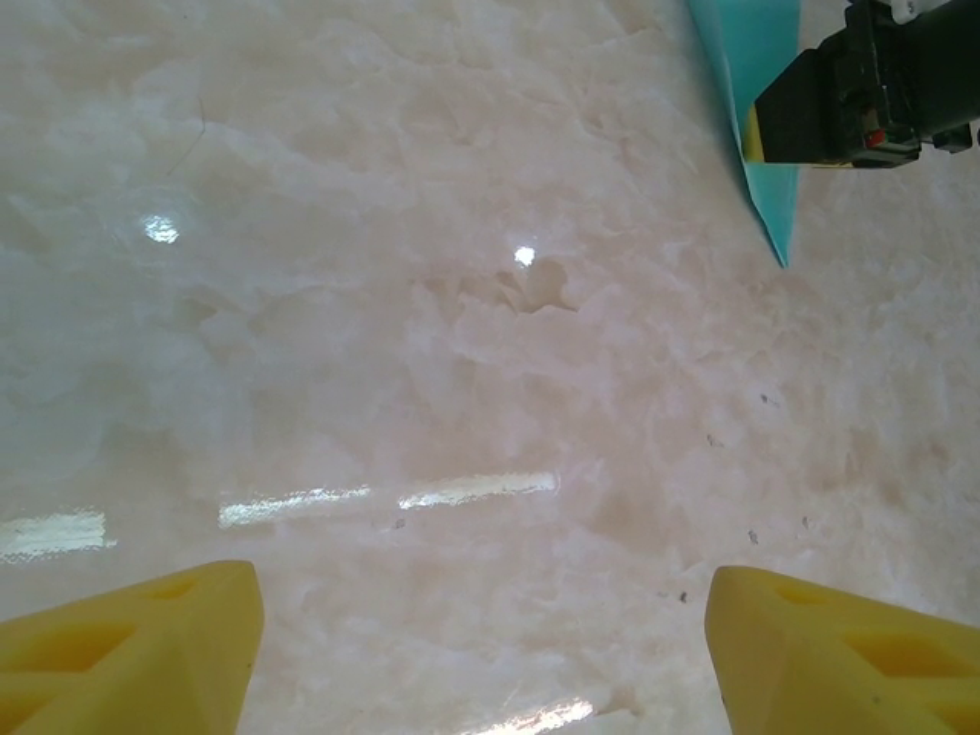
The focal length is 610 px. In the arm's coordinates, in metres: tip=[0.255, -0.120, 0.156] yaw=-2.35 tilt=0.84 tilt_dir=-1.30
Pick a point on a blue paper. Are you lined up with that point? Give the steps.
Blue paper: at (751, 37)
Where the gripper would land if lowered vertically: (288, 552)
Gap right in the picture ≈ 0.211 m
Gap up in the picture ≈ 0.272 m
Picture right, in the arm's axes = (cos(yaw), sin(yaw)) = (cos(-2.35), sin(-2.35)) = (-0.703, -0.711)
Picture up, in the arm's axes = (-sin(yaw), cos(yaw)) = (0.711, -0.703)
Move = gap right × picture right + gap up × picture up = 0.211 × (-0.703, -0.711) + 0.272 × (0.711, -0.703) = (0.045, -0.341) m
Target = tip + move = (0.255, -0.120) + (0.045, -0.341) = (0.300, -0.461) m
Distance to move = √(0.045² + (-0.341)²) = 0.344 m
Lined up (within 0.02 m)? 0.344 ≥ 0.02, so no
